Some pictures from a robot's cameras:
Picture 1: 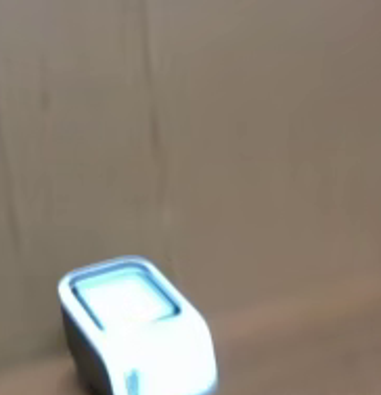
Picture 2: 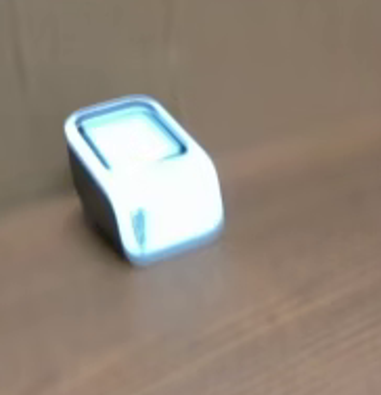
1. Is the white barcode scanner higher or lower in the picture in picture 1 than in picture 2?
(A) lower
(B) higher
A
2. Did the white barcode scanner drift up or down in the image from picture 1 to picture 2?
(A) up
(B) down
A
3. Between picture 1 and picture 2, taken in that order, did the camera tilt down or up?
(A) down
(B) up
A
